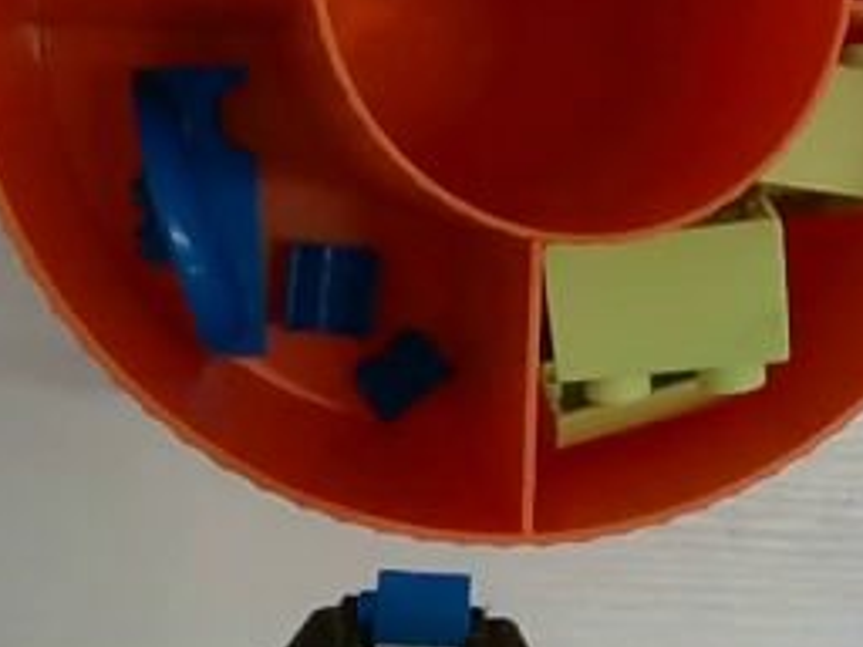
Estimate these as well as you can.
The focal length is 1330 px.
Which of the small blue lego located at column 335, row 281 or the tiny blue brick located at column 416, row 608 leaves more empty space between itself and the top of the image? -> the tiny blue brick
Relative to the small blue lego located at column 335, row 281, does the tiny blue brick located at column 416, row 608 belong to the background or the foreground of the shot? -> the foreground
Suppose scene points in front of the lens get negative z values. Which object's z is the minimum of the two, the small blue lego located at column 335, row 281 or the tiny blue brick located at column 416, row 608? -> the small blue lego
